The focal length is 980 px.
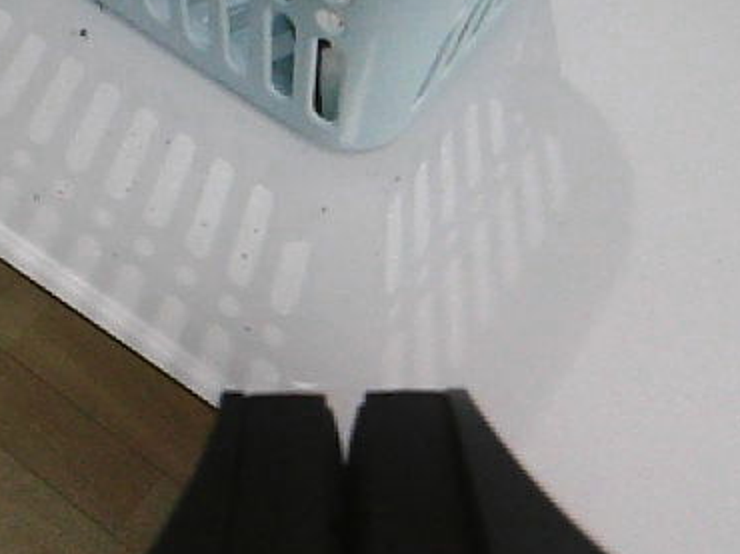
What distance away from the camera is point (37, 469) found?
1113mm

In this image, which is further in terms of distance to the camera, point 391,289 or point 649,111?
point 649,111

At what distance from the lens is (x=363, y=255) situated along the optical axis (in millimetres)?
378

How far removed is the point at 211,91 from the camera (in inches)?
15.64

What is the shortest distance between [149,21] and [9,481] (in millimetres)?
849

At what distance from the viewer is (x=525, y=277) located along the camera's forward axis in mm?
383

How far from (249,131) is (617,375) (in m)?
0.170

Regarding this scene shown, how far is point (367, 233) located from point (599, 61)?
0.448 ft

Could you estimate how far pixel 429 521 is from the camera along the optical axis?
0.302ft

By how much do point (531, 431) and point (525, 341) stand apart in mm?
34

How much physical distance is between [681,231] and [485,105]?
9.4 centimetres

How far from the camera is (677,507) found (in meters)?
0.354

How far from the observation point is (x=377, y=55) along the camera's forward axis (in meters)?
0.313

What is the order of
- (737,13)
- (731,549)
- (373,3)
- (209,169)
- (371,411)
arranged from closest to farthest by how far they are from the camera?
(371,411) < (373,3) < (731,549) < (209,169) < (737,13)

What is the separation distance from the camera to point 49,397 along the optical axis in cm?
114.7

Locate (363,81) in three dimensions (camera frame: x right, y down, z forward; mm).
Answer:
(-2, -66, 329)

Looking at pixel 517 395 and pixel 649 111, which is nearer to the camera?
pixel 517 395

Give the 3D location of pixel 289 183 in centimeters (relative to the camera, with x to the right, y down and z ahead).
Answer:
(-3.2, -3.7, 38.6)

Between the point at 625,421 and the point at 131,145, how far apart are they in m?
0.213

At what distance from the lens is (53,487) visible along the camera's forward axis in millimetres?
1107

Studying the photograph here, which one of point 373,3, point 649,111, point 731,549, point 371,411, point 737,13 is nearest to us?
point 371,411

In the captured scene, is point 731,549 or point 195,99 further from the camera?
point 195,99

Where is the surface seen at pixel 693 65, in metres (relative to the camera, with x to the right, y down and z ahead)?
(0.142, -0.094, 0.437)
